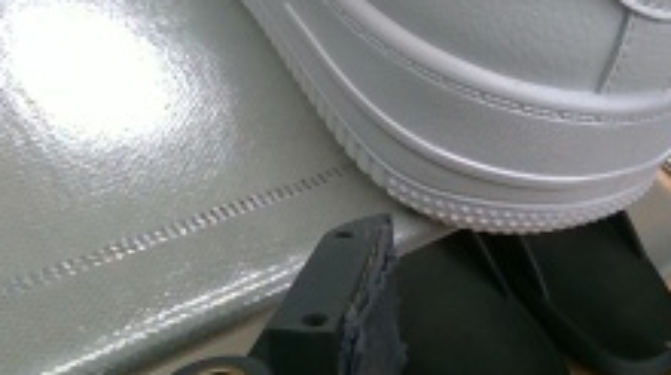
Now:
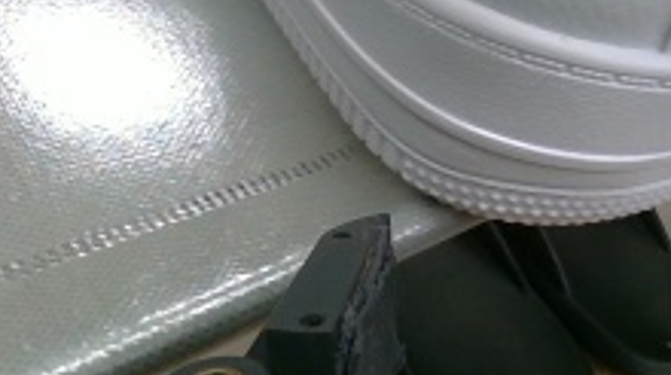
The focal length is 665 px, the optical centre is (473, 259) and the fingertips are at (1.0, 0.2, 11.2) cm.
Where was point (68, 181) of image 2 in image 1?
[106, 194]
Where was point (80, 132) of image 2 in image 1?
[114, 152]
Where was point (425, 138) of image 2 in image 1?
[406, 161]
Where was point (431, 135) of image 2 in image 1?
[411, 158]
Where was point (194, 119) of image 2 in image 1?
[209, 141]
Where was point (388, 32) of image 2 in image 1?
[375, 71]
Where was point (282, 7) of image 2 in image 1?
[286, 43]
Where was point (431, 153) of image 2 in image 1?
[411, 173]
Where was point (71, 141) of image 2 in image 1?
[107, 160]
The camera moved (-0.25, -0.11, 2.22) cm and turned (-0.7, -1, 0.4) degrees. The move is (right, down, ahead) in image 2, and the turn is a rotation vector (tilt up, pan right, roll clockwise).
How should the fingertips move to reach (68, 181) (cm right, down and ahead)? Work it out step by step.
In image 1: (106, 194)
Lens distortion: small
With the camera's turn undone = (106, 194) rotated by (0.7, 1, -0.4) degrees = (120, 189)
Shift in x = 120 - 68 = 52 px
Pixels from centre = 120 - 473 = -353 px
Depth = (focal length * move right - pixels from centre * move ahead) / shift = (665 * (-0.25) - (-353) * 2.22) / 52 = (-166.25 - (-783.66)) / 52 = 617.41 / 52 = 11.9 cm
Right of the camera = (x - centre x) * depth / focal length = (68 - 473) * 11.9 / 665 = -7.2 cm
Down from the camera = (y - centre y) * depth / focal length = (181 - 259) * 11.9 / 665 = -1.4 cm
Offset = (right, down, depth) - fingertips = (-7.2, -1.4, 11.9) - (1.0, 0.2, 11.2) = (-8.2, -1.6, 0.7) cm
If I closed now, would that point be between the fingertips? no
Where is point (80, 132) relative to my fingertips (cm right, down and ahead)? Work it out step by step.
In image 1: (114, 152)
Lens distortion: small
With the camera's turn undone = (114, 152) rotated by (0.7, 1, -0.4) degrees = (127, 147)
Shift in x = 127 - 80 = 47 px
Pixels from centre = 127 - 473 = -346 px
Depth = (focal length * move right - pixels from centre * move ahead) / shift = (665 * (-0.25) - (-346) * 2.22) / 47 = (-166.25 - (-768.12)) / 47 = 601.87 / 47 = 12.8 cm
Right of the camera = (x - centre x) * depth / focal length = (80 - 473) * 12.8 / 665 = -7.6 cm
Down from the camera = (y - centre y) * depth / focal length = (132 - 259) * 12.8 / 665 = -2.4 cm
Offset = (right, down, depth) - fingertips = (-7.6, -2.4, 12.8) - (1.0, 0.2, 11.2) = (-8.6, -2.6, 1.6) cm
If I closed now, would that point be between the fingertips? no
